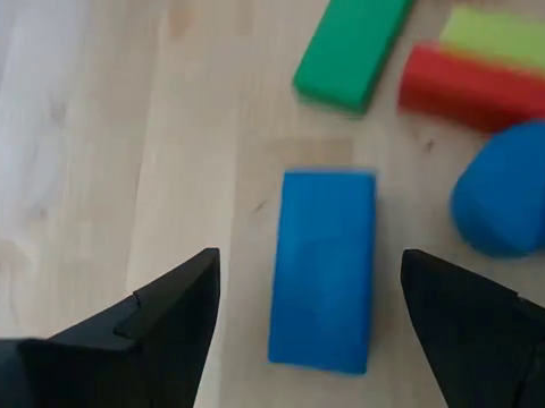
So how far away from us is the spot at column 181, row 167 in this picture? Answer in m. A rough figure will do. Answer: Estimated at 0.16 metres.
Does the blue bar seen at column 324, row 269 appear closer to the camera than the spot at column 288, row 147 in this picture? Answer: yes
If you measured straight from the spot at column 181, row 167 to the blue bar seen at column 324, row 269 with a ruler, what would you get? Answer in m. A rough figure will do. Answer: Roughly 0.08 metres.
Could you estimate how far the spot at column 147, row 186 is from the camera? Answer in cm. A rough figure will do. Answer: Maybe 17 centimetres.
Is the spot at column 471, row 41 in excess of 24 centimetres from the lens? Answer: no
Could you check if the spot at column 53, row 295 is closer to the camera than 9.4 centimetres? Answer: no
